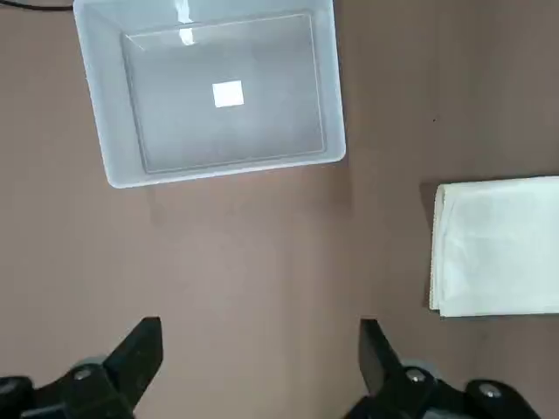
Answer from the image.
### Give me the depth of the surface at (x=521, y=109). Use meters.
About 0.53 m from the camera.

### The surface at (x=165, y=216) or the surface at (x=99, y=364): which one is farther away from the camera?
the surface at (x=165, y=216)

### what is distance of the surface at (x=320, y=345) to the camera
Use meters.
0.59 m.

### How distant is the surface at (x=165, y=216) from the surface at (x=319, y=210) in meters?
Close to 0.25 m.

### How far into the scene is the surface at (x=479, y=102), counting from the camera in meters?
I'd estimate 0.53 m.

